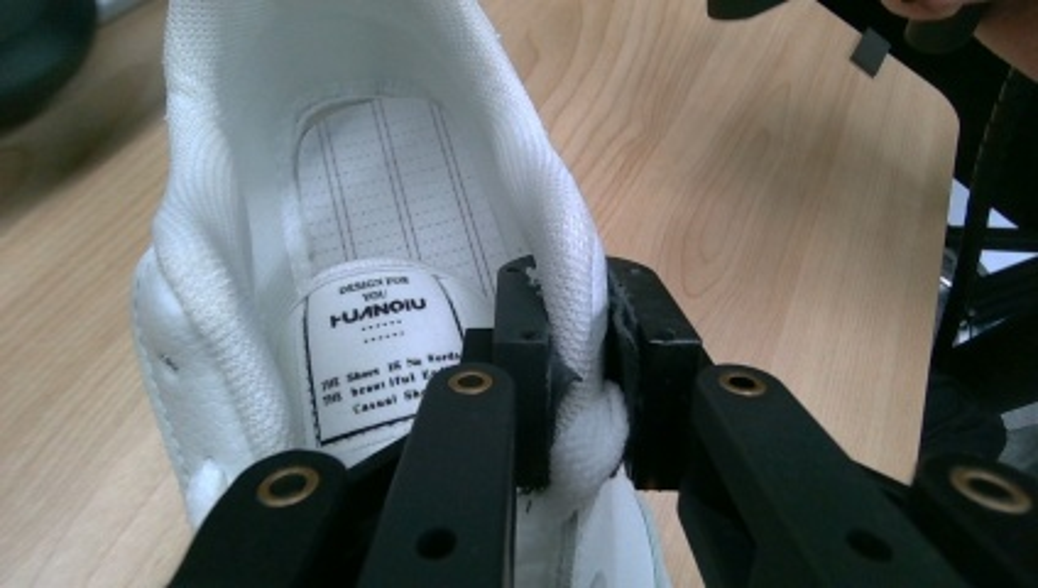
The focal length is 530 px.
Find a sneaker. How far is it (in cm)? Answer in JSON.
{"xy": [368, 177], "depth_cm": 15.3}
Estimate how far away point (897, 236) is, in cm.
29.1
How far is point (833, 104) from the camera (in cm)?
32.0
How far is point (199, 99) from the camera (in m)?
0.102
